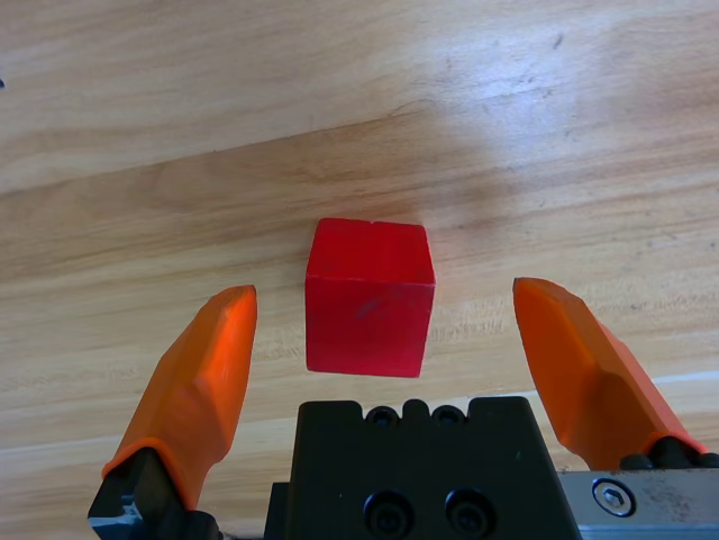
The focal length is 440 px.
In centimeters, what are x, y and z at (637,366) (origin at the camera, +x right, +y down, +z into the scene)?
(6.1, 2.0, 9.5)

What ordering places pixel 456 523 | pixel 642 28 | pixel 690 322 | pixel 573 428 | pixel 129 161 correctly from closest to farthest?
1. pixel 456 523
2. pixel 573 428
3. pixel 642 28
4. pixel 129 161
5. pixel 690 322

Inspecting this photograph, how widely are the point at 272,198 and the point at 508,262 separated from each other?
0.095m

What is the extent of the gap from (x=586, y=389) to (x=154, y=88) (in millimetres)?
154

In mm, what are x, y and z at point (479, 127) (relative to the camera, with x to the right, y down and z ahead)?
(40, -49, 147)

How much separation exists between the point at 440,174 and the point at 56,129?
135 mm

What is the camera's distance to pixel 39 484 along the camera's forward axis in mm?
271

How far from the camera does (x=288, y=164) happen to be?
156mm

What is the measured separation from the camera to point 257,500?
0.272 meters

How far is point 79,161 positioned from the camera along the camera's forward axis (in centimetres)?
15.8

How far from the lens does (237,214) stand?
6.59 inches

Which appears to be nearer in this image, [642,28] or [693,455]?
[693,455]

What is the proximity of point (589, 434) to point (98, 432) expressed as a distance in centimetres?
24.8

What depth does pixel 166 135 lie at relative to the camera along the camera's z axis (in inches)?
5.99

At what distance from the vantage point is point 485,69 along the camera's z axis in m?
0.137

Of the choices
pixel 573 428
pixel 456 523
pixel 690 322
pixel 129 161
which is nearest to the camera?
pixel 456 523

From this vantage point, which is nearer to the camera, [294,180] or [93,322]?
[294,180]

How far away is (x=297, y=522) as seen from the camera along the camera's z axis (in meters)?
0.061

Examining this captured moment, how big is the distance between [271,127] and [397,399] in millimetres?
141

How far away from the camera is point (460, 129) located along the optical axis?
0.148 m

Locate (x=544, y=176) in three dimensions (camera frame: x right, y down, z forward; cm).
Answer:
(6.6, -3.4, 15.5)
